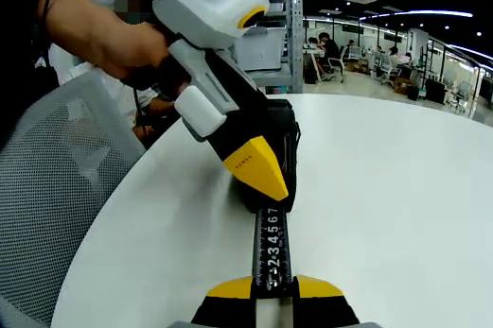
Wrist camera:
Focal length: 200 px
The range from the camera to the tape measure is 113 mm.
In reality, the tape measure is 23 mm wide.
